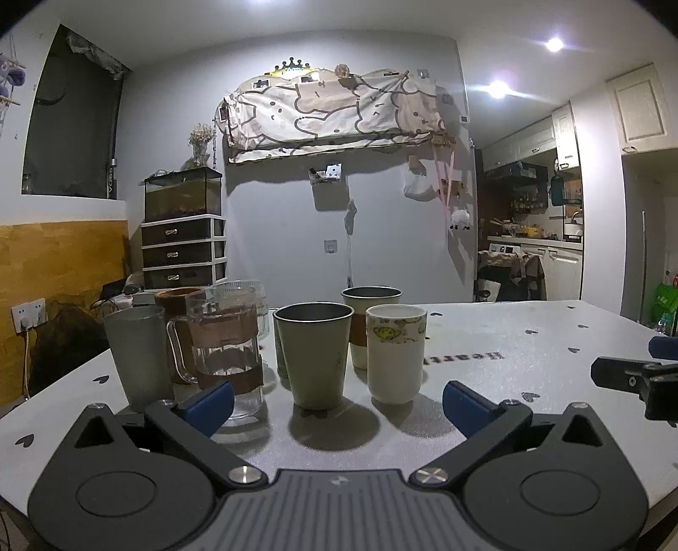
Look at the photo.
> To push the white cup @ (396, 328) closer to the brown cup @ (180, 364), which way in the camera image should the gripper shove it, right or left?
left
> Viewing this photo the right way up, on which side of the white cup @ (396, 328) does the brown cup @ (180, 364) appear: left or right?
left
